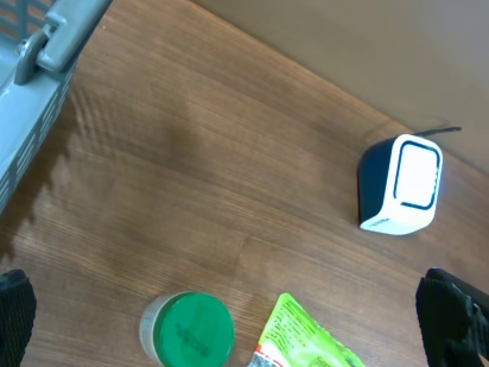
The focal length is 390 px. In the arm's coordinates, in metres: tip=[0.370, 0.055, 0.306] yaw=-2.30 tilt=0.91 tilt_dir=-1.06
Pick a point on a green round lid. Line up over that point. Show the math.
Green round lid: pixel (194, 330)
Where the gripper would land: (95, 303)
Offset right in the image ≈ 0.073 m
Offset up in the image ≈ -0.020 m
Image right, in the arm's axes = (cos(yaw), sin(yaw)) = (cos(-2.30), sin(-2.30)) = (-0.666, -0.746)
Image up, in the arm's axes = (-sin(yaw), cos(yaw)) = (0.746, -0.666)
Move = offset right * image right + offset up * image up = 0.073 * (-0.666, -0.746) + (-0.020) * (0.746, -0.666) = (-0.064, -0.041) m
New position = tip + move = (0.370, 0.055) + (-0.064, -0.041) = (0.306, 0.014) m
Length of the move = sqrt((-0.064)^2 + (-0.041)^2) = 0.076 m
Lined up to begin with (within 0.02 m)? 0.076 >= 0.02, so no
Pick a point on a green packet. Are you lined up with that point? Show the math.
Green packet: pixel (296, 343)
Where the gripper would land: (95, 303)
Offset right in the image ≈ 0.210 m
Offset up in the image ≈ -0.037 m
Image right, in the arm's axes = (cos(yaw), sin(yaw)) = (cos(-2.30), sin(-2.30)) = (-0.666, -0.746)
Image up, in the arm's axes = (-sin(yaw), cos(yaw)) = (0.746, -0.666)
Move = offset right * image right + offset up * image up = 0.210 * (-0.666, -0.746) + (-0.037) * (0.746, -0.666) = (-0.167, -0.132) m
New position = tip + move = (0.370, 0.055) + (-0.167, -0.132) = (0.203, -0.077) m
Length of the move = sqrt((-0.167)^2 + (-0.132)^2) = 0.213 m
Lined up (within 0.02 m)? 0.213 >= 0.02, so no
